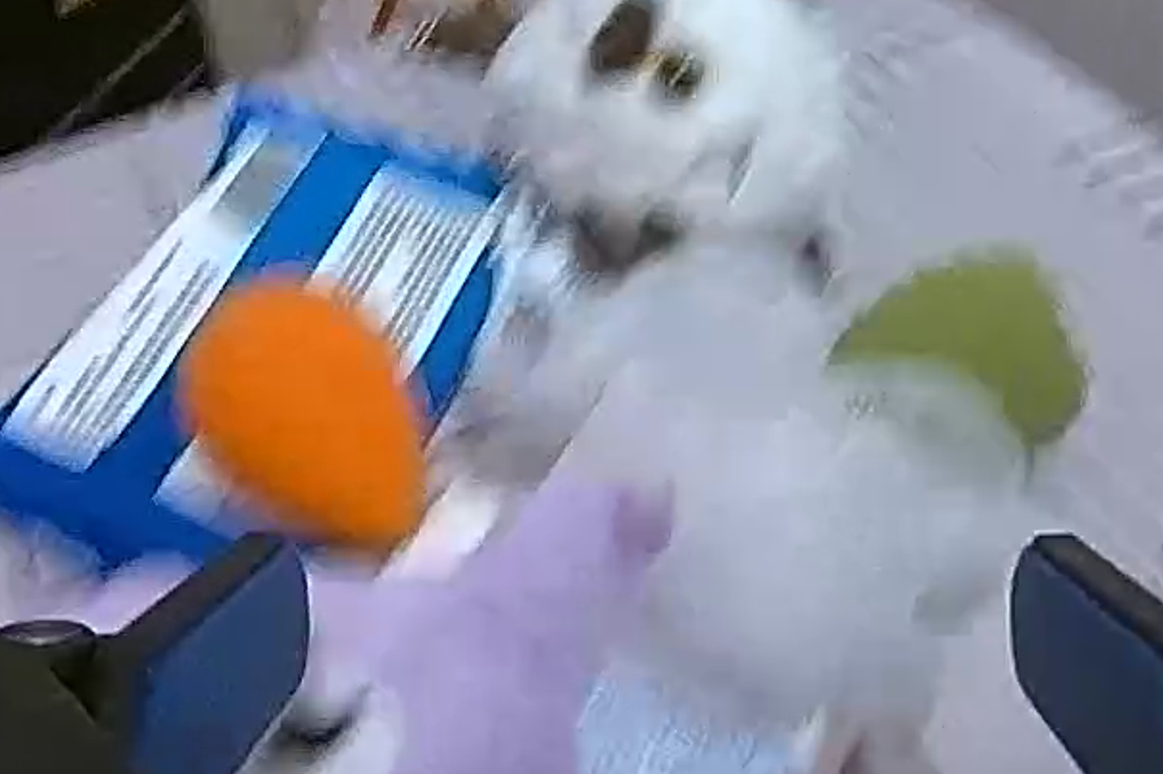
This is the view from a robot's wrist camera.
If the image is rotated 180 degrees, which side of the blue packet at pixel (83,456) does the orange ball end up on: right or left?
A: right
B: left
B
Held up as a printed transparency and seen from its printed side, which side of the orange ball would the blue packet at pixel (83,456) be on, right or left?
A: right
B: left
B
